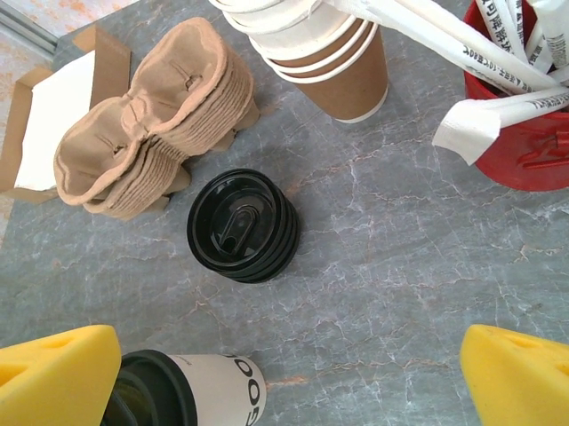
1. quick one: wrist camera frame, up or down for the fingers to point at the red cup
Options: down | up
up
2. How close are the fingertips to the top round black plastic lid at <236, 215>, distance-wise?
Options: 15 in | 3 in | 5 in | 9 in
9 in
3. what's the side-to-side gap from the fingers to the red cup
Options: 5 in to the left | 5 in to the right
5 in to the right
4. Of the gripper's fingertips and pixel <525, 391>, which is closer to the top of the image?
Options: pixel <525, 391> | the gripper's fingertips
the gripper's fingertips
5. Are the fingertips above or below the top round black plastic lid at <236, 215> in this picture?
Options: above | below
below
